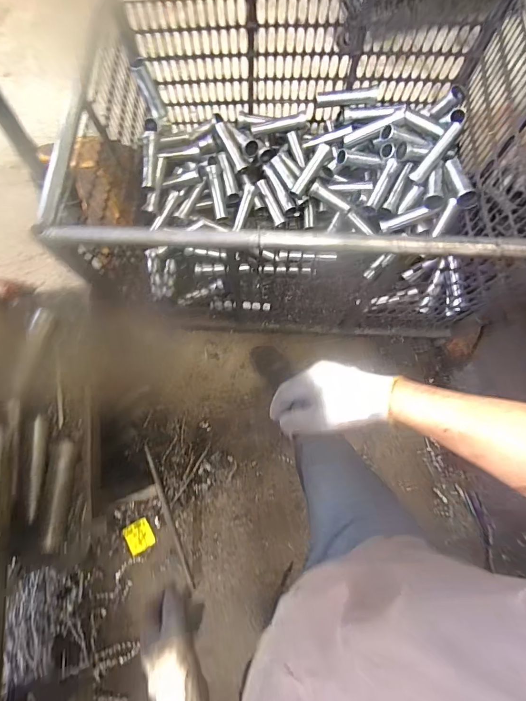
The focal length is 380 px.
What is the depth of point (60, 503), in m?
0.691
